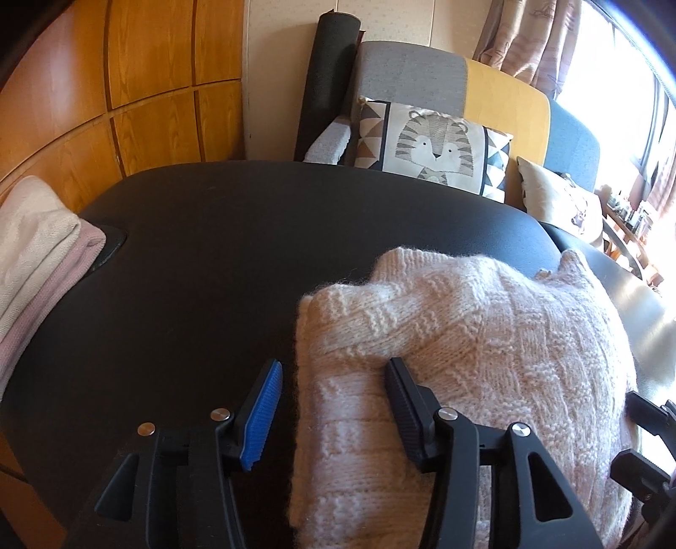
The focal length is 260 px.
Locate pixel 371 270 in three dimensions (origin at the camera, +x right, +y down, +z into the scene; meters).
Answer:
(0.033, -0.020, 0.225)

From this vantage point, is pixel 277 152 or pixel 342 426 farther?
pixel 277 152

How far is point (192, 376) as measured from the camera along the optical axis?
5.90 inches

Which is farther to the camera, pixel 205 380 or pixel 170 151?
pixel 170 151

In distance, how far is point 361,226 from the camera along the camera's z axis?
0.893 ft

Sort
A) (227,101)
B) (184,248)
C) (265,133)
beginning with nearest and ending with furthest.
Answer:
(184,248), (227,101), (265,133)

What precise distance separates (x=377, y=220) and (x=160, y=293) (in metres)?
0.24

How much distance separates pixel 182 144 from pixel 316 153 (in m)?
0.54

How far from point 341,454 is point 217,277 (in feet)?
0.60

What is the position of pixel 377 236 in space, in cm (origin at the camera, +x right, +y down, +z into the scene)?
(4.6, -5.9, 26.2)

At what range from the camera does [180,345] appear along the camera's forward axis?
16.5 centimetres

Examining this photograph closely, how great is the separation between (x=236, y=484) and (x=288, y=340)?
0.336 ft

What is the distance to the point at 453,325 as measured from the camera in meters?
0.12

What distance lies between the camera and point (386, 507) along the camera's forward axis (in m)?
0.07

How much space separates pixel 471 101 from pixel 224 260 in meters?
0.95

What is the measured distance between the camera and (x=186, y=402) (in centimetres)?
13.7

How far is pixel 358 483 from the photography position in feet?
0.24

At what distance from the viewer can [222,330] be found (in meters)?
0.18

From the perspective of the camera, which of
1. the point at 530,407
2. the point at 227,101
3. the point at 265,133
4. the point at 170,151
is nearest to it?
the point at 530,407

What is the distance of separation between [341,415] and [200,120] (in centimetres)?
103.0

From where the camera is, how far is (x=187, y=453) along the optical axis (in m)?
0.06

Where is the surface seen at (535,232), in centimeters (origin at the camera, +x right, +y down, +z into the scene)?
(33.3, -10.1, 32.0)

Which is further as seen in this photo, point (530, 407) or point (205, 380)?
point (205, 380)
